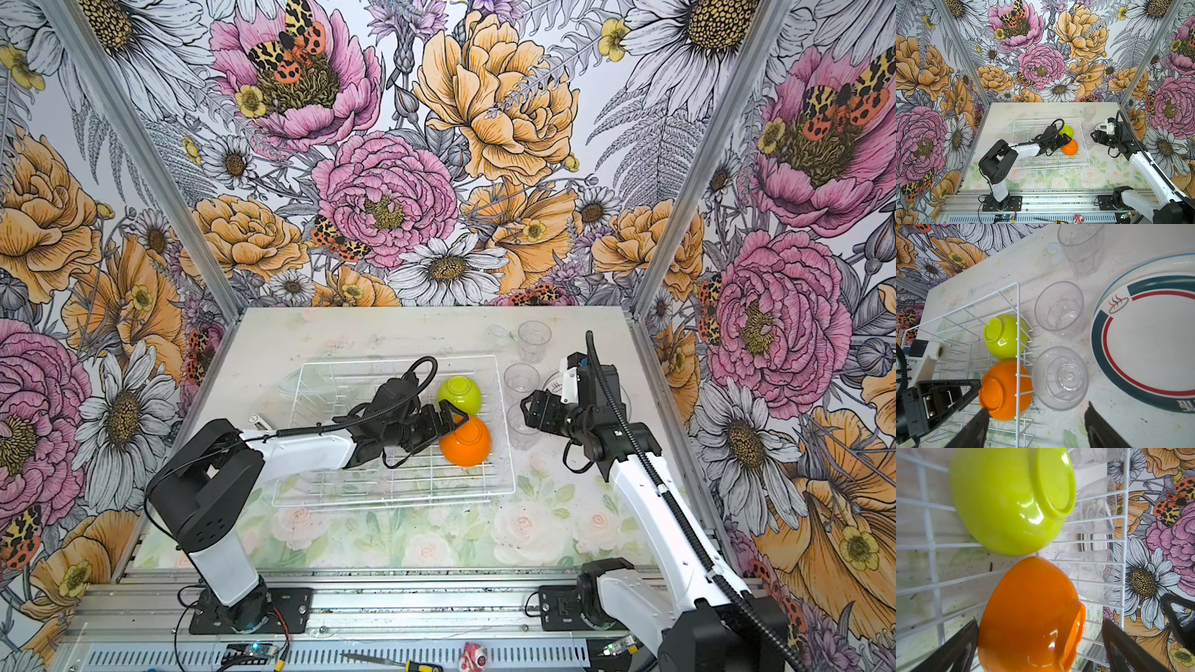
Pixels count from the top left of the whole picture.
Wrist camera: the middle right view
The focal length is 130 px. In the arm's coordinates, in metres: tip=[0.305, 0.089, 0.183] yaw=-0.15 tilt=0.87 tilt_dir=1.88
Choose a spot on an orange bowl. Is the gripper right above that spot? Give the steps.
Orange bowl: pixel (1005, 390)
Where the gripper would land: (1075, 394)
Offset right in the image: about -0.111 m
Offset up in the image: about 0.009 m
Image right, in the arm's axes = (cos(yaw), sin(yaw)) = (cos(-0.15), sin(-0.15)) = (0.989, -0.149)
Image up, in the arm's axes = (-sin(yaw), cos(yaw)) = (0.149, 0.989)
Move = offset right * image right + offset up * image up = -0.111 * (0.989, -0.149) + 0.009 * (0.149, 0.989) = (-0.108, 0.025) m
Goal = tip + move = (0.305, 0.089) + (-0.108, 0.025) = (0.197, 0.114) m
Length of the move = sqrt((-0.108)^2 + 0.025^2) = 0.111 m
Lined up (within 0.02 m)? 0.111 >= 0.02, so no
